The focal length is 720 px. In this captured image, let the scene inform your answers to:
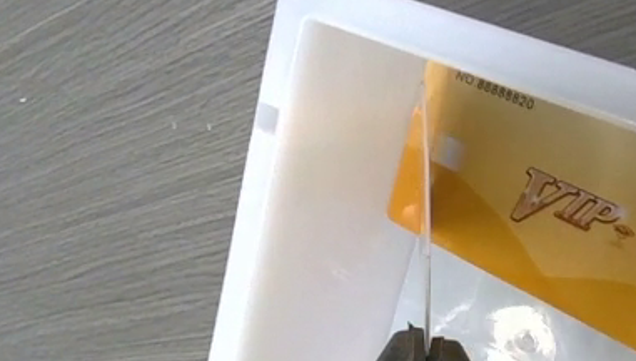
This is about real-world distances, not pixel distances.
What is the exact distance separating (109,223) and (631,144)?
25.6 centimetres

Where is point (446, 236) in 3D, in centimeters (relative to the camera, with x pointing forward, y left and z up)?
(20.9, -3.8, -1.6)

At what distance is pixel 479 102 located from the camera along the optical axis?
0.655 feet

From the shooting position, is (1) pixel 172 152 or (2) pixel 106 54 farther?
(2) pixel 106 54

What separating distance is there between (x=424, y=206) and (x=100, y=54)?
198mm

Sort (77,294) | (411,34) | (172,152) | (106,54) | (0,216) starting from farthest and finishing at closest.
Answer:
(0,216)
(77,294)
(106,54)
(172,152)
(411,34)

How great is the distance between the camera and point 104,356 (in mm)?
370

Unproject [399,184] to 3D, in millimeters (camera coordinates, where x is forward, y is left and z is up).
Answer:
(219, -25, -1)

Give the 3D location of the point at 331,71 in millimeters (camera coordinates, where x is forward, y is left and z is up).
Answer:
(181, -4, 26)

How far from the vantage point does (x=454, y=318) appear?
23.7 cm

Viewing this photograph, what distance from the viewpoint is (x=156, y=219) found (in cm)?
33.7

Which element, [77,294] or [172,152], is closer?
[172,152]

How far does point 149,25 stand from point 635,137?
0.221 m

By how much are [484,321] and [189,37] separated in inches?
6.65

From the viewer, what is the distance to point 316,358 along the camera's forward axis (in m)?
0.225

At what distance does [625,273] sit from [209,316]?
193 mm

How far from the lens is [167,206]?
0.331 meters

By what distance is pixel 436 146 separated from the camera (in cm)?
20.9

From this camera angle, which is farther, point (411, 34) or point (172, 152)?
point (172, 152)

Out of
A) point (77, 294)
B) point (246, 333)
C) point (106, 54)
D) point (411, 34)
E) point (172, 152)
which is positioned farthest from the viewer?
point (77, 294)

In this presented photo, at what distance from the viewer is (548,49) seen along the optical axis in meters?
0.137

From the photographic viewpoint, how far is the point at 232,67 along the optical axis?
0.981 ft

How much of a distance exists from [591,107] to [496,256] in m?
0.076
